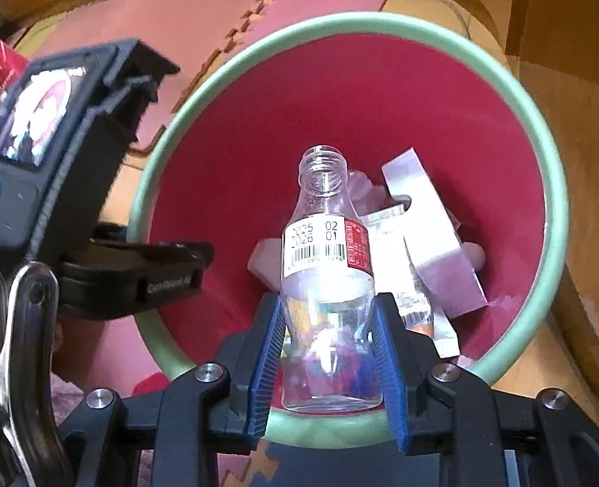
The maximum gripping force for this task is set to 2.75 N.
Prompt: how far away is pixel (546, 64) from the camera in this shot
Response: About 29.8 centimeters from the camera.

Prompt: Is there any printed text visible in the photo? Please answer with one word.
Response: Yes

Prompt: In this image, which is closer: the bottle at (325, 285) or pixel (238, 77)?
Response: The bottle at (325, 285).

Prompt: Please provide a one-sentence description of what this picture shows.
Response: A gripper with blue-padded fingers holds an empty clear bottle over a round container with a red interior and a green rim, which has several discarded items inside.

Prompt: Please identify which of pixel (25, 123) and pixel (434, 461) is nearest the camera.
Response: Pixel (25, 123) is nearer.

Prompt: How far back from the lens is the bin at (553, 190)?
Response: Roughly 14.3 centimeters from the viewpoint.

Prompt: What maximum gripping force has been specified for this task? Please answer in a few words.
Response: 2.75 N

